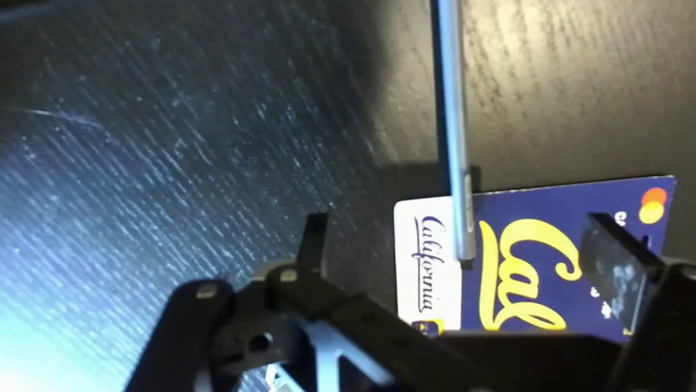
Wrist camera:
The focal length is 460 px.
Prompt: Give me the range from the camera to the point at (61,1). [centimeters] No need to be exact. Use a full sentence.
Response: The camera is separated from the point at (61,1) by 16 centimeters.

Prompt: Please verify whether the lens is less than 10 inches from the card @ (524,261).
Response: yes

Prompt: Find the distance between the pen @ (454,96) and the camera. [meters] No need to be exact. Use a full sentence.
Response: From where the picture was taken, the pen @ (454,96) is about 0.18 meters away.

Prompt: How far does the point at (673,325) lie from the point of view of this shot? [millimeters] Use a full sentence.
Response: The point at (673,325) lies at roughly 87 millimeters from the camera.

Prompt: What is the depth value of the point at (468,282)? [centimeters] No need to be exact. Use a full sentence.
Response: From the lens, the point at (468,282) is about 22 centimeters away.

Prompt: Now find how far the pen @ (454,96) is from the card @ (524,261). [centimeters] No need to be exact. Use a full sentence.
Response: The pen @ (454,96) lies at a distance from the card @ (524,261) of about 9 centimeters.

